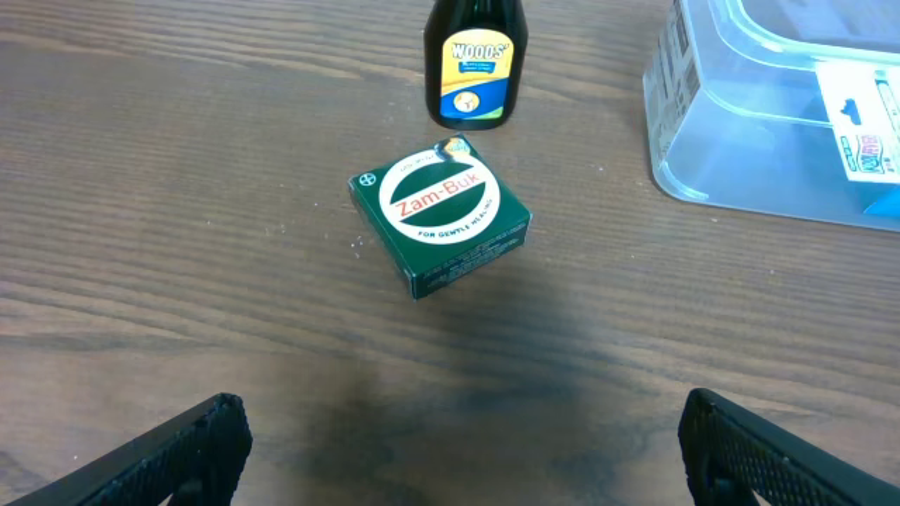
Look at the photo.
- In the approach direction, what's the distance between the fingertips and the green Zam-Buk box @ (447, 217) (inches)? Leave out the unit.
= 4.9
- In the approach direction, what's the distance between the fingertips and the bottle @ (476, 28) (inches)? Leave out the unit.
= 6.8
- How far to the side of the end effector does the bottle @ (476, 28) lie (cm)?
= right: 1.1
